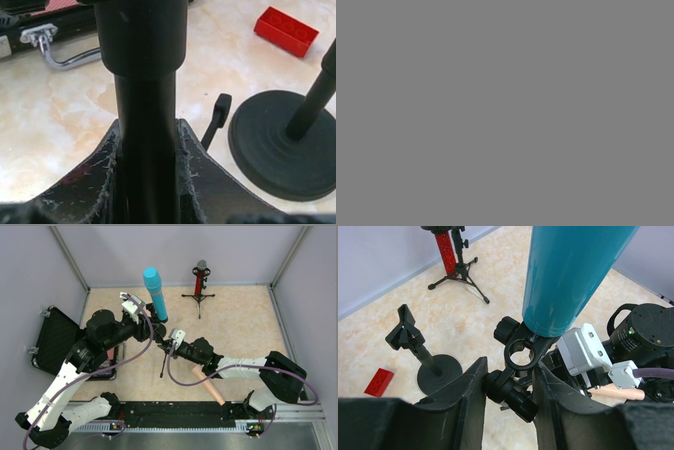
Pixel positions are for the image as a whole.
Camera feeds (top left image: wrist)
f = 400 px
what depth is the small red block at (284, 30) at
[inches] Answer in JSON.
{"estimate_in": 17.5}
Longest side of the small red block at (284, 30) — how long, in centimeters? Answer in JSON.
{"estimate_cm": 6.6}
